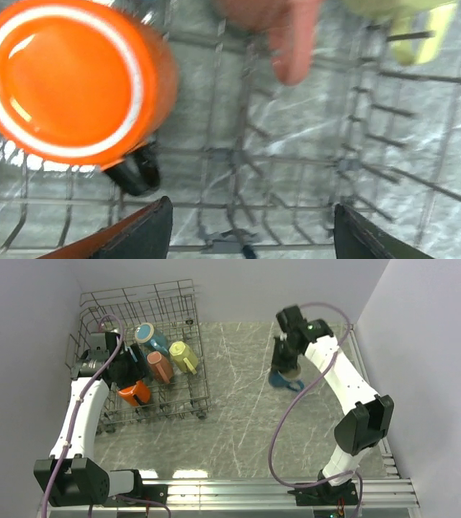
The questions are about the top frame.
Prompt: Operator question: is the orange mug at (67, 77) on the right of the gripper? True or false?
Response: false

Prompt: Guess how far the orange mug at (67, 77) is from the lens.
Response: Approximately 17cm.

